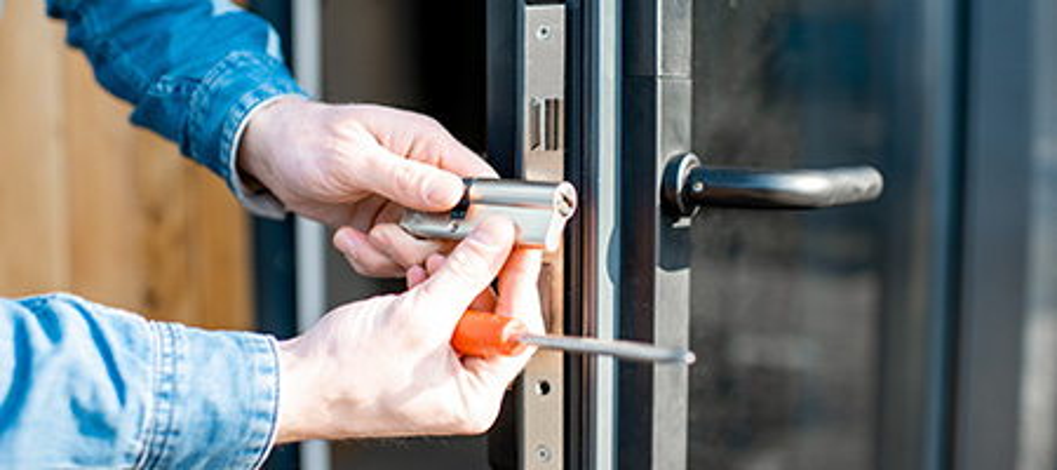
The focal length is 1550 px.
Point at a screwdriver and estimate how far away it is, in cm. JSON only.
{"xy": [517, 339], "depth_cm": 64.8}
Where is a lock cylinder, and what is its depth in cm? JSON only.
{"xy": [508, 203], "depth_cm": 67.2}
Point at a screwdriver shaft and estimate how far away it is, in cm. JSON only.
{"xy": [611, 348], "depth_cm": 60.8}
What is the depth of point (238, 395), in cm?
64.8
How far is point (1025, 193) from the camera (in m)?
0.77
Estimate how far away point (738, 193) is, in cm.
66.1
